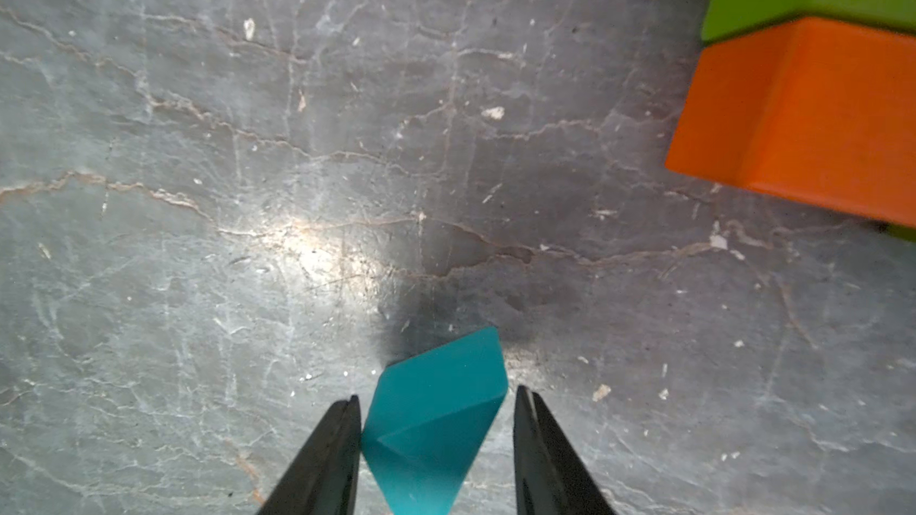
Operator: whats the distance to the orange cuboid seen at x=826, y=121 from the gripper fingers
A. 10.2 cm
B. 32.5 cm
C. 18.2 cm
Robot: A
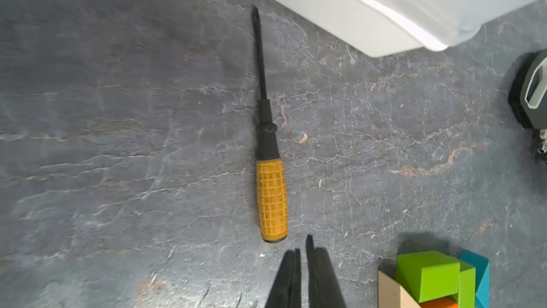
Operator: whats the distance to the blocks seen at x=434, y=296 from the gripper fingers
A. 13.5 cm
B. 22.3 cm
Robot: B
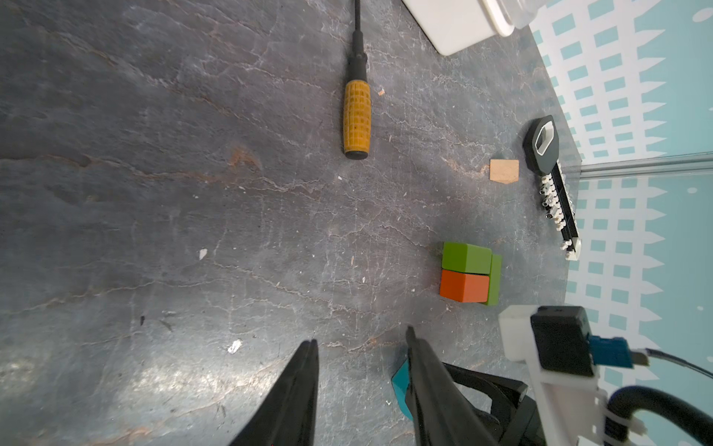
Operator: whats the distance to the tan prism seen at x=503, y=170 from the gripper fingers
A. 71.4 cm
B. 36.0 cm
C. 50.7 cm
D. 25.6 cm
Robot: B
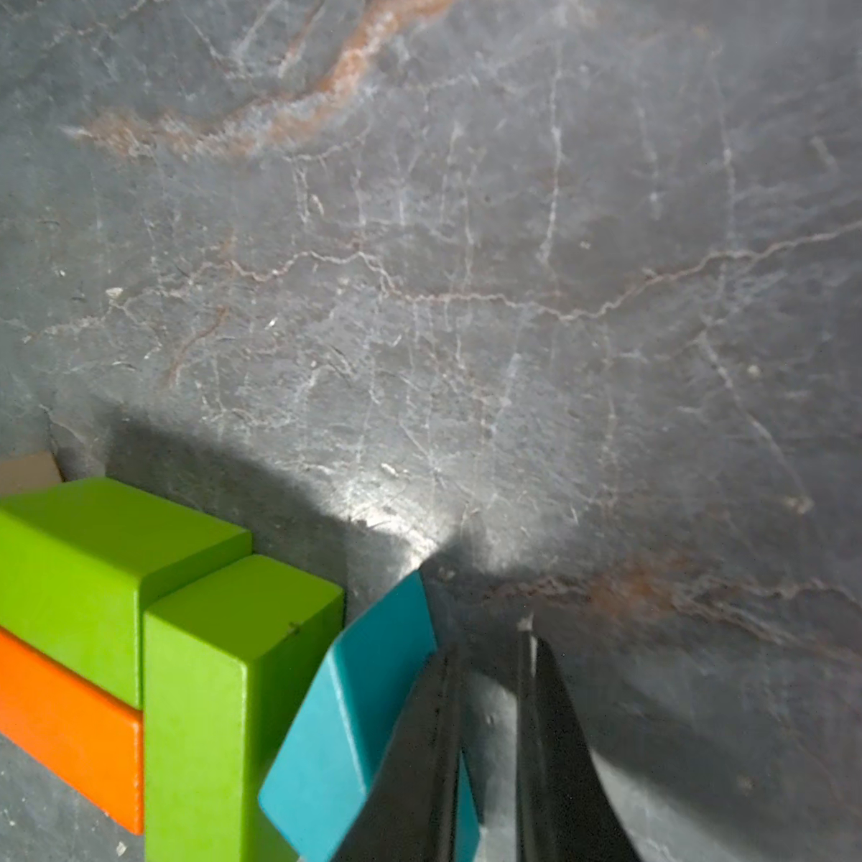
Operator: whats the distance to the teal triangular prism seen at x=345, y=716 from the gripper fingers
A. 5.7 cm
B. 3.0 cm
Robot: B
